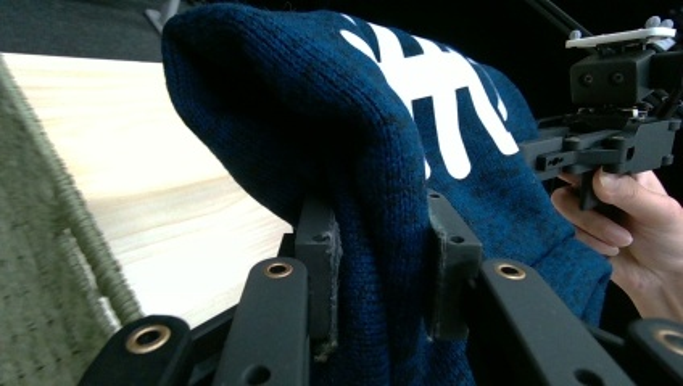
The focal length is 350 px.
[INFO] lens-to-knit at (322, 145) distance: 9.5 centimetres.
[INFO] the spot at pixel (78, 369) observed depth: 21.3 centimetres.
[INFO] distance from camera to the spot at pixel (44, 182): 17.6 centimetres.
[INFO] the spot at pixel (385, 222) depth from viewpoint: 8.4 centimetres.
